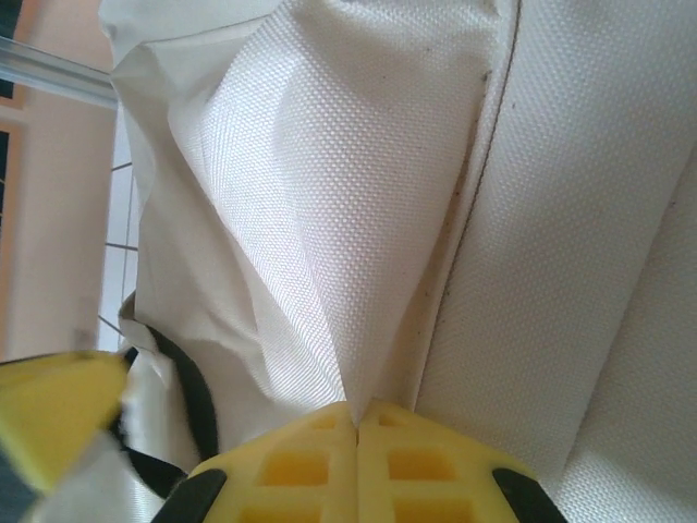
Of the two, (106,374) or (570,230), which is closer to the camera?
(570,230)

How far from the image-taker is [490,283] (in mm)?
78

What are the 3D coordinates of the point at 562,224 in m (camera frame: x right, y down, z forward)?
(0.035, -0.007, 0.071)

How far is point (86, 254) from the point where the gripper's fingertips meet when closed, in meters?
0.67

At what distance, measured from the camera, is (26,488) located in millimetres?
125

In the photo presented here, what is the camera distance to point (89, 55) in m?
0.55

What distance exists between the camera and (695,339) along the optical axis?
6.4 centimetres

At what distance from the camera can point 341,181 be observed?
81 millimetres

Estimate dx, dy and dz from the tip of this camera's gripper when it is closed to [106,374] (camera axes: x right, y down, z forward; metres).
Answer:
(-0.086, 0.003, 0.055)

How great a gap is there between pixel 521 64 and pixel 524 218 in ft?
0.08

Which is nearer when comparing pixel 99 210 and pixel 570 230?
pixel 570 230

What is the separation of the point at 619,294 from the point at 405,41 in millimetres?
58

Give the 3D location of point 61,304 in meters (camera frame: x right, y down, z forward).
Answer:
(-0.416, 0.056, 0.618)

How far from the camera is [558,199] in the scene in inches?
2.78

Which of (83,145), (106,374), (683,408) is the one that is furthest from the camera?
(83,145)

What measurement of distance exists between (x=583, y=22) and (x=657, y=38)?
11 mm

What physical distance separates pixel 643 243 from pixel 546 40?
0.04 meters

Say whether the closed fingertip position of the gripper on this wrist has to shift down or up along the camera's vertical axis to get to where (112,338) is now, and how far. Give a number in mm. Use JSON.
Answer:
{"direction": "down", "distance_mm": 55}

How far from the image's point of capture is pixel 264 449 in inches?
2.76

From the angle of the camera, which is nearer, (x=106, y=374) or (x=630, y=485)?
(x=630, y=485)

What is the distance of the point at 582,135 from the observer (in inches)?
2.68

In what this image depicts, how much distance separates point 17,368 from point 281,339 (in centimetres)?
9.9

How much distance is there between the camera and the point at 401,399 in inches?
3.60

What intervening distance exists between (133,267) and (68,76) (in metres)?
0.32

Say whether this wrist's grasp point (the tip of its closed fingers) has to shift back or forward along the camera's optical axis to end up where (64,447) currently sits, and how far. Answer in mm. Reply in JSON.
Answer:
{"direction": "forward", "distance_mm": 39}

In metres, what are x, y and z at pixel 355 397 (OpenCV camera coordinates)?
(0.001, 0.025, 0.083)

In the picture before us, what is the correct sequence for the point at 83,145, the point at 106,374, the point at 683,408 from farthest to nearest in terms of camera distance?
the point at 83,145 → the point at 106,374 → the point at 683,408
